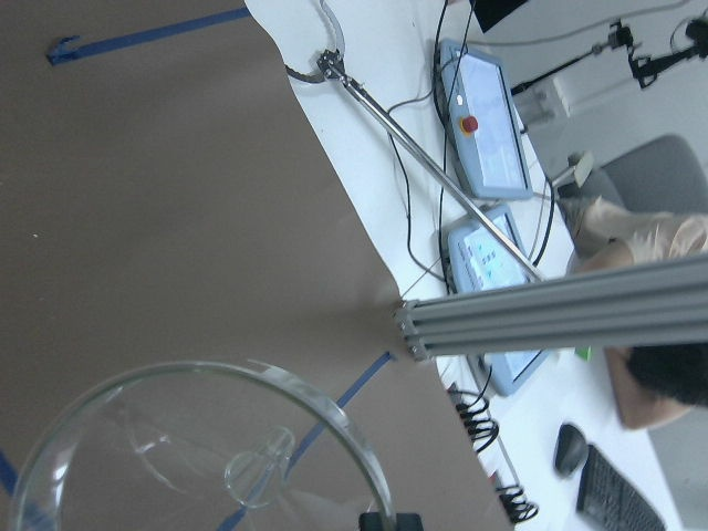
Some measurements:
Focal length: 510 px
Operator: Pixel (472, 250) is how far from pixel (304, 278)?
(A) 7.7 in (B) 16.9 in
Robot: B
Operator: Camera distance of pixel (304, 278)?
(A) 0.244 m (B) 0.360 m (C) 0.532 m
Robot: C
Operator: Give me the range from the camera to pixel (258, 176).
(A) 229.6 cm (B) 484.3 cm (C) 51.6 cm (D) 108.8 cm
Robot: C
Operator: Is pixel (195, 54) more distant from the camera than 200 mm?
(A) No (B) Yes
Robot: B
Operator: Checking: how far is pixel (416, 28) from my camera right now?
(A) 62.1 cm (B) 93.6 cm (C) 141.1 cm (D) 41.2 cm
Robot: B
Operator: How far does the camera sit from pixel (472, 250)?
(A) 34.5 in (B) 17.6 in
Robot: A
